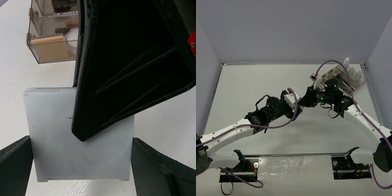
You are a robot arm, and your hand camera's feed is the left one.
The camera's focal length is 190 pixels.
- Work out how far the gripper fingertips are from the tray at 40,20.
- Roughly 17.3 inches
